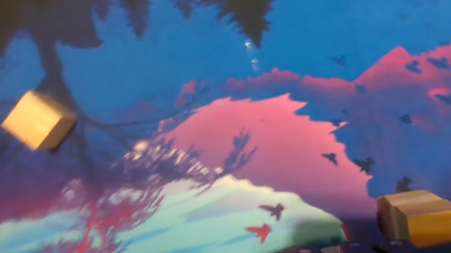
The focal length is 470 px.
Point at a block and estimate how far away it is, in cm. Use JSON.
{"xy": [39, 122], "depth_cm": 33.6}
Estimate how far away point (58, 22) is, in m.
0.365
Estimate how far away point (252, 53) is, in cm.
36.4
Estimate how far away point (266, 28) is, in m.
0.364
